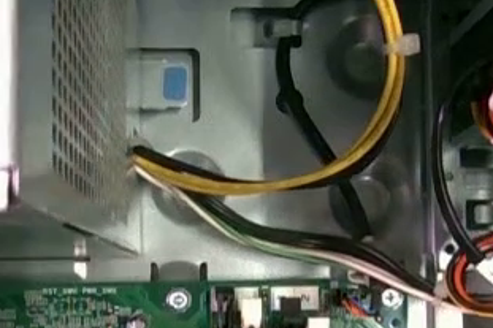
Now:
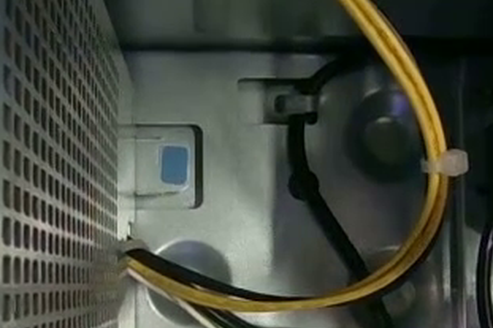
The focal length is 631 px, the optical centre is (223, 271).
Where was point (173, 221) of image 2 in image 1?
[174, 133]
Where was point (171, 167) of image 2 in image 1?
[172, 85]
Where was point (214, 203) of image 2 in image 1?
[210, 117]
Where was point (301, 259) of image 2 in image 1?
[288, 167]
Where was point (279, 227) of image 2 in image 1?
[268, 139]
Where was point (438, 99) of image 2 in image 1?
[408, 24]
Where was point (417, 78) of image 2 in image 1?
out of view
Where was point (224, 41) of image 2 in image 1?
out of view
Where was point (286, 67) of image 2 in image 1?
out of view
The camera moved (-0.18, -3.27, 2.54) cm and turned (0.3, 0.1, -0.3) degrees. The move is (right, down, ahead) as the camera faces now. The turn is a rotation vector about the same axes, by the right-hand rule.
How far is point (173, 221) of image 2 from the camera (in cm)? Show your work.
Match in image 1: (174, 133)
Lens distortion: small
Corrected for the turn = (174, 133) rotated by (-0.3, -0.1, 0.3) degrees = (174, 136)
Parallax in y = 136 - 221 = -85 px
Pixels from centre = 136 - 271 = -135 px
Depth = (focal length × move down - pixels from centre × move ahead) / parallax = (631 × (-3.27) - (-135) × 2.54) / (-85) = (-2063.37 - (-342.9)) / (-85) = -1720.47 / (-85) = 20.2 cm
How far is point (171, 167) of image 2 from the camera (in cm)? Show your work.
Match in image 1: (172, 85)
Lens distortion: small
Corrected for the turn = (172, 85) rotated by (-0.3, -0.1, 0.3) degrees = (172, 88)
Parallax in y = 88 - 167 = -79 px
Pixels from centre = 88 - 271 = -183 px
Depth = (focal length × move down - pixels from centre × move ahead) / parallax = (631 × (-3.27) - (-183) × 2.54) / (-79) = (-2063.37 - (-464.82)) / (-79) = -1598.55 / (-79) = 20.2 cm
